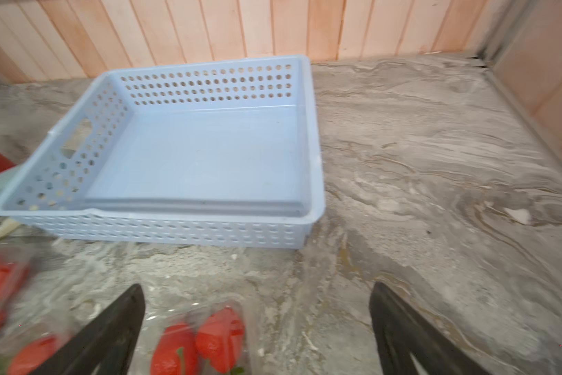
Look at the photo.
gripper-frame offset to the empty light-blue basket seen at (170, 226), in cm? left 9.6, down 7.6, forward 13.0
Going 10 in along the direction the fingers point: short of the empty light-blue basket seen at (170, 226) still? No
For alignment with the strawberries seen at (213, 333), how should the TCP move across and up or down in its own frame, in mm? left 40, down 122
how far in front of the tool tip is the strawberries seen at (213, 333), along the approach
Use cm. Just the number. 5.5
